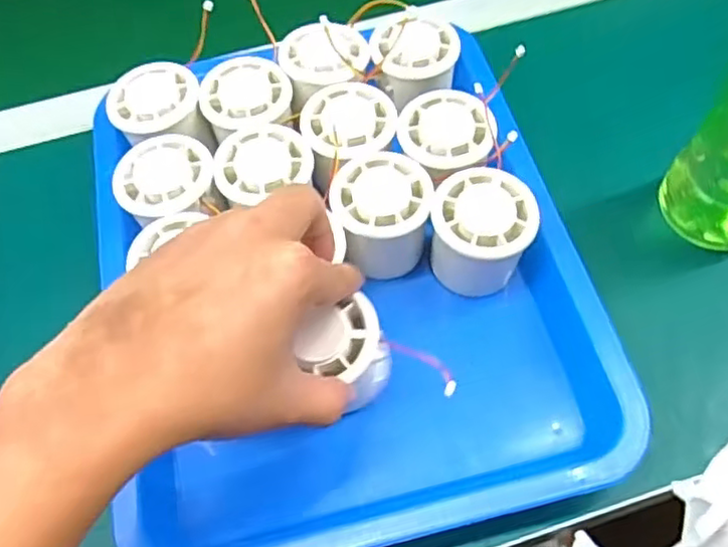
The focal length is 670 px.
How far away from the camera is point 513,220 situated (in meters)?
0.359

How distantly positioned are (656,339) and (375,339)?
174 mm

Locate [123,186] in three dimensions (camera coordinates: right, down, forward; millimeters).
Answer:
(-137, -50, 382)

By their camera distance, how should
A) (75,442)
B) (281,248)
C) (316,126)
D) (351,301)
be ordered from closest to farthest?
1. (75,442)
2. (281,248)
3. (351,301)
4. (316,126)

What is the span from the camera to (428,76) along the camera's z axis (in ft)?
1.386

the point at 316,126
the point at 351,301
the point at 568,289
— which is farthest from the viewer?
the point at 316,126

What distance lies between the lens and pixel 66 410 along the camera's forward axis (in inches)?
8.13

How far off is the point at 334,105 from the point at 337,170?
0.169 ft

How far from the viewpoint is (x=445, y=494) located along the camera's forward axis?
35.3 centimetres

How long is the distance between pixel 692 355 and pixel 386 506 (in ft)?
0.625

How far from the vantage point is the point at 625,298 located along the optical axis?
39.9 centimetres

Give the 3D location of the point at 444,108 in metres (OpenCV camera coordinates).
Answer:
(0.049, -0.099, 0.402)

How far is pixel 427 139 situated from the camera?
39.3cm

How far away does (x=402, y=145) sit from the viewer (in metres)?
0.393

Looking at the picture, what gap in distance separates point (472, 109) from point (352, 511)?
238mm

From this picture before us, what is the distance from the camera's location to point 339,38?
1.412ft

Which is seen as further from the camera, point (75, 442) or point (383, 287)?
point (383, 287)

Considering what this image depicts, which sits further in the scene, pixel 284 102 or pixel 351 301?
pixel 284 102

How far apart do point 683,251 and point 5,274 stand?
48.0 cm

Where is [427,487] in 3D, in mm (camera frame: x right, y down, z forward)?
(34, 114, 357)

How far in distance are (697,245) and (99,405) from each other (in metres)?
0.354

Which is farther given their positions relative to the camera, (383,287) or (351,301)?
(383,287)

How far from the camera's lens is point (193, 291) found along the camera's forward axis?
0.777 feet
